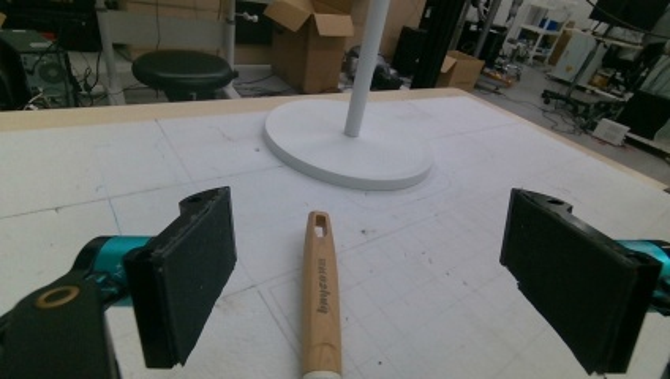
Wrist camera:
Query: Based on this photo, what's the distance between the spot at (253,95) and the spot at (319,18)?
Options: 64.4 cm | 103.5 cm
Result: 64.4 cm
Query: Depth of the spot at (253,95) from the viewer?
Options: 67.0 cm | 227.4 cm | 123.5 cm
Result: 227.4 cm
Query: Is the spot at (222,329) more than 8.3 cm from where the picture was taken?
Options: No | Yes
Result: Yes
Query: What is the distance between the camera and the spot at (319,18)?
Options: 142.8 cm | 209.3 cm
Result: 209.3 cm
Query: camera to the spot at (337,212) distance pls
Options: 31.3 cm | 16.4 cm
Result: 31.3 cm
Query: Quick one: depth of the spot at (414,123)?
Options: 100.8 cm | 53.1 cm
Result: 53.1 cm
